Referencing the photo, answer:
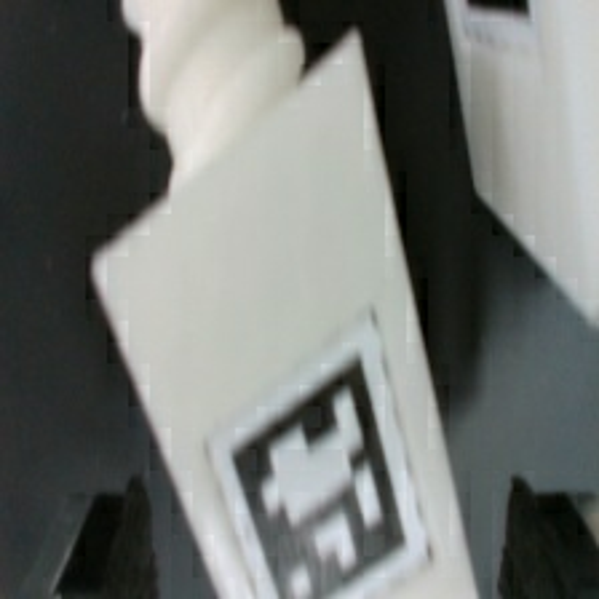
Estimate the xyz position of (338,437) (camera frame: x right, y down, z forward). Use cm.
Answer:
(0.5, 1.1, 6.0)

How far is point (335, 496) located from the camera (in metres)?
0.06

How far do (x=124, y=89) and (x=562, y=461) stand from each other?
11.1 centimetres

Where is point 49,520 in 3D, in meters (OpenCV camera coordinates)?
(-0.060, 0.030, 0.100)

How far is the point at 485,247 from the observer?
3.59 inches

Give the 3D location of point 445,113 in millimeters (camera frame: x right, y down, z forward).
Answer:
(28, -20, 85)

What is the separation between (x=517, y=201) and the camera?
69 millimetres

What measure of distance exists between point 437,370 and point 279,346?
0.05 metres

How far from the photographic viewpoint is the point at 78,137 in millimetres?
82

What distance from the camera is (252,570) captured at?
0.06 m

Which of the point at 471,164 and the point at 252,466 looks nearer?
the point at 252,466

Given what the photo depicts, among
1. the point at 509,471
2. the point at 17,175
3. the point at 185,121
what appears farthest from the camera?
the point at 509,471

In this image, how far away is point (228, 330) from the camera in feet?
0.18

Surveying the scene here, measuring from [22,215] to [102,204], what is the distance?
16 mm

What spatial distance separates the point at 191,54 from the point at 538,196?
51 mm

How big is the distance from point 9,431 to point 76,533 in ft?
0.12

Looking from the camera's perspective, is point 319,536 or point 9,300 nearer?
point 319,536

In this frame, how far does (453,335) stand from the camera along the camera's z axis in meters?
0.10

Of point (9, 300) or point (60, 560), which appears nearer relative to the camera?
point (60, 560)

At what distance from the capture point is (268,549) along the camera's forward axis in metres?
0.06

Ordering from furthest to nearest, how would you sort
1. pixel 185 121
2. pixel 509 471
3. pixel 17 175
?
pixel 509 471 > pixel 17 175 > pixel 185 121

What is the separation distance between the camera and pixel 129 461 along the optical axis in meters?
0.10
